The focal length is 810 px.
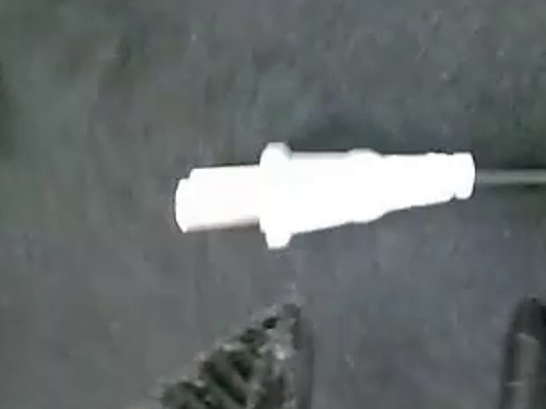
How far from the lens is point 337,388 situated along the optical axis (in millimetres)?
182

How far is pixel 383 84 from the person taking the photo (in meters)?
0.149

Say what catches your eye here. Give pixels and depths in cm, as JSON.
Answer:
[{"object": "slim white plug", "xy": [331, 189], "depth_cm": 15.7}]

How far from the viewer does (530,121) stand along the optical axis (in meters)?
0.148

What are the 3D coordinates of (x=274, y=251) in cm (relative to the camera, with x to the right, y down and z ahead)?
(0.0, 1.0, 16.8)

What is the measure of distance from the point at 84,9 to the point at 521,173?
0.086 metres

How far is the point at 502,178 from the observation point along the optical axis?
0.152 m

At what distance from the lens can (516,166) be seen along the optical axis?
0.152 metres

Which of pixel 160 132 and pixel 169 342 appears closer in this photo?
pixel 160 132

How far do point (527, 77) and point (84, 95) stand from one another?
0.083 m

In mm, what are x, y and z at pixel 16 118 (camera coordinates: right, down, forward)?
(-48, -16, 162)

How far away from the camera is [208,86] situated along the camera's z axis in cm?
15.4

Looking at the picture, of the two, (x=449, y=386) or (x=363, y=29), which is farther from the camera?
(x=449, y=386)

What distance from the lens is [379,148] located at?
154 mm

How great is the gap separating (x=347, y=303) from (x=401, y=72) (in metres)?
0.052

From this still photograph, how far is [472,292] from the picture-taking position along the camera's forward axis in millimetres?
166
